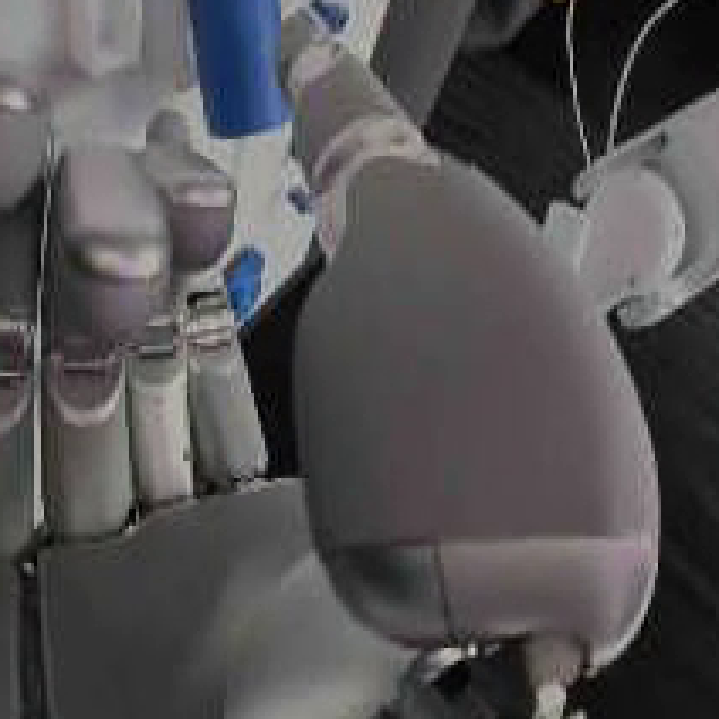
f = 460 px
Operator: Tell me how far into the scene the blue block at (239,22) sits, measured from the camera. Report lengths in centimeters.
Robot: 12.3 cm
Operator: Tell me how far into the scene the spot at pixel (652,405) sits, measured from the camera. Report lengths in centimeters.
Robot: 138.4 cm
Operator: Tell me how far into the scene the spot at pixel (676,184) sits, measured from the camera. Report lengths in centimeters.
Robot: 28.6 cm
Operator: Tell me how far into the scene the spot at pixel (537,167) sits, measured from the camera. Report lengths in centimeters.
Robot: 176.9 cm
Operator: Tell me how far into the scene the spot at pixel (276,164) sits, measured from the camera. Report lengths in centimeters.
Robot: 28.3 cm
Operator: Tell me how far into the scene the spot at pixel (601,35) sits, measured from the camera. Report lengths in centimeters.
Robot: 210.2 cm
